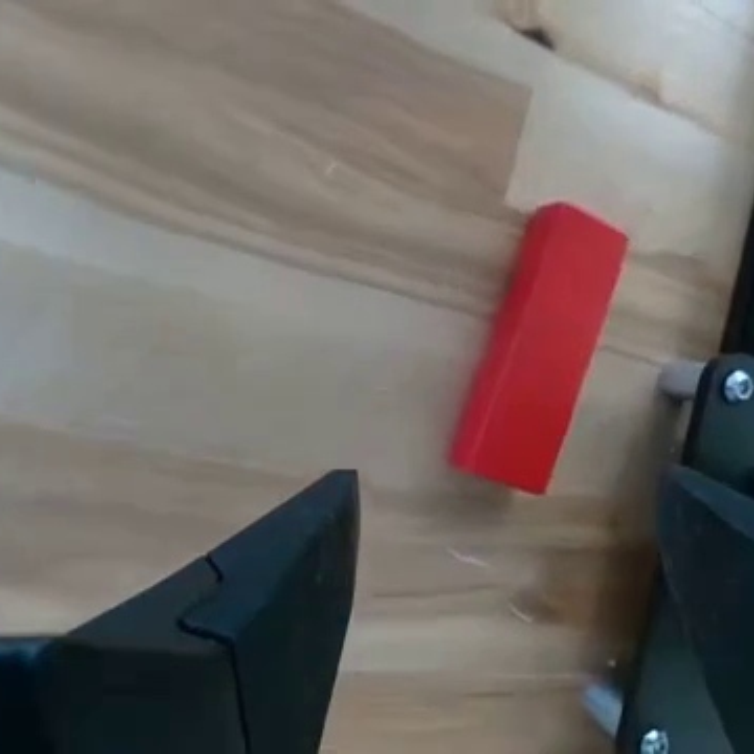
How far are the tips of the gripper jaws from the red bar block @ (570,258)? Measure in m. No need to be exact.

0.09

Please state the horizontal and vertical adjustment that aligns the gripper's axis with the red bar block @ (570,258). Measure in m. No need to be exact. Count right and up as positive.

(0.02, 0.02)

